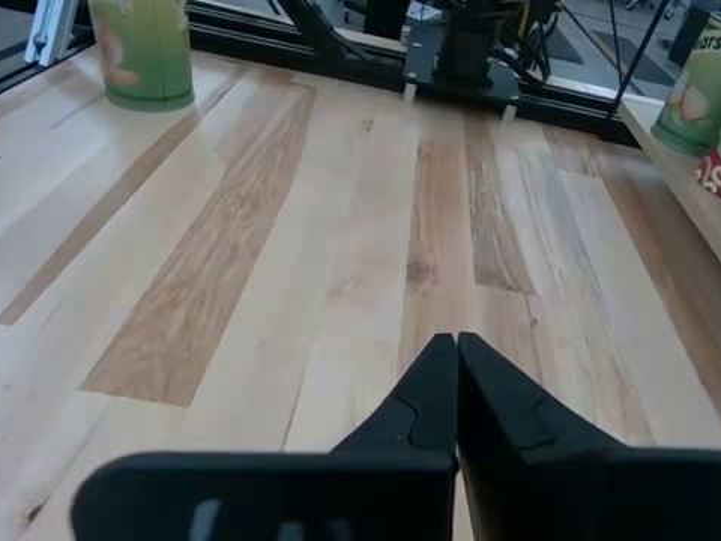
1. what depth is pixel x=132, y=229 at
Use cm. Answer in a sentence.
The range from the camera to pixel x=132, y=229 is 30.0 centimeters.
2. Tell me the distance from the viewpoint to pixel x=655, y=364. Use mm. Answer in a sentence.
The camera is separated from pixel x=655, y=364 by 268 millimeters.
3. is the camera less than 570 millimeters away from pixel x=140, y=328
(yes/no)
yes
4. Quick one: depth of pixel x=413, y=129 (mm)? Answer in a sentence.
Pixel x=413, y=129 lies at roughly 460 millimeters from the camera.
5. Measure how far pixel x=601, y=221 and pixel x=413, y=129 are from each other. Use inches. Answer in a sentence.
The Euclidean distance from pixel x=601, y=221 to pixel x=413, y=129 measures 7.4 inches.
